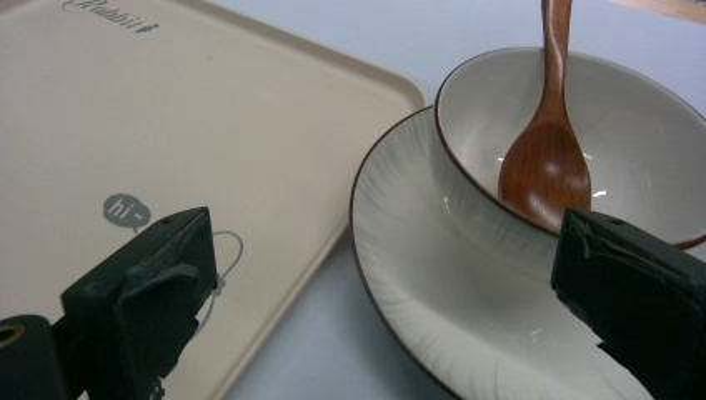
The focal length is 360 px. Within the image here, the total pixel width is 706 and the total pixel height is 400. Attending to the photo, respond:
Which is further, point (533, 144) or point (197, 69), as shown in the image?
point (197, 69)

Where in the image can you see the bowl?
(615,142)

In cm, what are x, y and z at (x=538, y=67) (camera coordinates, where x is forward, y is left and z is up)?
(18.5, -9.6, 6.8)

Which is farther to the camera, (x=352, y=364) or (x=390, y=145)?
(x=390, y=145)

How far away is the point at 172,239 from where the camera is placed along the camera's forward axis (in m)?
0.074

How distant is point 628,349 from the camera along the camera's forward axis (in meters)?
0.072

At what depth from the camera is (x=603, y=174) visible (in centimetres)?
18.4

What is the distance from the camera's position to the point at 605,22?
0.334 meters

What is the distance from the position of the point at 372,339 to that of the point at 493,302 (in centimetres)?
6.1

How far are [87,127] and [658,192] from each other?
330mm

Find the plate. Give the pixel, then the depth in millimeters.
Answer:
(433, 317), 167 millimeters

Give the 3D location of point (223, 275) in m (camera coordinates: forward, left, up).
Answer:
(0.183, 0.065, -0.039)

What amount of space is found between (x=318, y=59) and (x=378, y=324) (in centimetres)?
20.7

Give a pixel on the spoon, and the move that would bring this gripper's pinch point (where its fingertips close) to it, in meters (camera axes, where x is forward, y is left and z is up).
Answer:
(546, 157), offset (0.055, -0.082, 0.026)

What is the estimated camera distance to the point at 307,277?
6.92 inches

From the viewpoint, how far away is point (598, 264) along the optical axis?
0.254 ft

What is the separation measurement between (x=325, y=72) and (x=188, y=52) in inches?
4.48

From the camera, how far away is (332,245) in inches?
7.33

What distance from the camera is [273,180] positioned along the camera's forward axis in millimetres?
218

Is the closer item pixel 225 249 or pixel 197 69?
pixel 225 249
